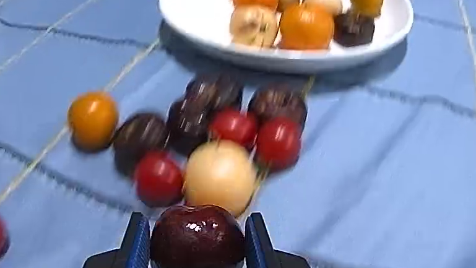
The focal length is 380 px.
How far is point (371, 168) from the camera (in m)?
0.227
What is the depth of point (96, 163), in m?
0.258
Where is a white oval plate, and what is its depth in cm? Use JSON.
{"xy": [196, 16], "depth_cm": 37.9}
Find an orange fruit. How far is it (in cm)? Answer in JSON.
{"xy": [92, 119], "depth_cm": 25.3}
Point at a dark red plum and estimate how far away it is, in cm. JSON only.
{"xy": [197, 246], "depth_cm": 11.3}
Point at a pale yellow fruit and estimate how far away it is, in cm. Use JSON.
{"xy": [219, 177], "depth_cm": 20.3}
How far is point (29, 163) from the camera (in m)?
0.264
